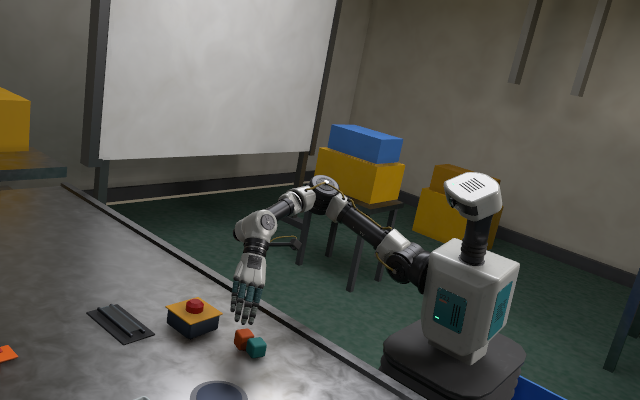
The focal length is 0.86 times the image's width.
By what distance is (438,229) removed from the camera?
17.857ft

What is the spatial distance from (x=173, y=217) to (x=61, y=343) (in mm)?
3504

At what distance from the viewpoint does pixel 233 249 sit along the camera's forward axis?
429.5 centimetres

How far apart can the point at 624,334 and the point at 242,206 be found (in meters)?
3.360

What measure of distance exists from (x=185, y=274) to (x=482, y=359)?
93.1 centimetres

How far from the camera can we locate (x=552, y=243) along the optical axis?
563.6 cm

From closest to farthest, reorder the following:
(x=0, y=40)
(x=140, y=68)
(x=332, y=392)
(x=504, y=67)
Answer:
(x=332, y=392) → (x=140, y=68) → (x=0, y=40) → (x=504, y=67)

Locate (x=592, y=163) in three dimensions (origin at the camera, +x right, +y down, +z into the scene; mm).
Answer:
(2619, -351, 5324)

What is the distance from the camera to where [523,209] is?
579.2cm

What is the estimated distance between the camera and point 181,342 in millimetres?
1385

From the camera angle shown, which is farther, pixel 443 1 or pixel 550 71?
pixel 443 1

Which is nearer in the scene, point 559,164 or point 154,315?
point 154,315

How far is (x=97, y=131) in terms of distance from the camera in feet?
11.026

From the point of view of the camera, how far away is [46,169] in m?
2.446

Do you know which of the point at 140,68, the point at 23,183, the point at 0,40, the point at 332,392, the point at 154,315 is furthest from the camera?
the point at 23,183

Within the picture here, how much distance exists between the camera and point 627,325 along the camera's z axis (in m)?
3.413

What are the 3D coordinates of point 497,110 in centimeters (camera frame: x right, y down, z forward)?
(188.0, -94.8, 586.7)

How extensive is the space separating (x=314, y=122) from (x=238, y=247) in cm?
133.5

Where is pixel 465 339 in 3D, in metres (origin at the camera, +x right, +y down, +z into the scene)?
(0.384, 0.368, 1.460)

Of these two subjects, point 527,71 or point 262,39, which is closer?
point 262,39

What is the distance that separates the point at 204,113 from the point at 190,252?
1.023m

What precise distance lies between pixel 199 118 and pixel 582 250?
391.7 cm

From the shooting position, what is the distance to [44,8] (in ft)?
12.959
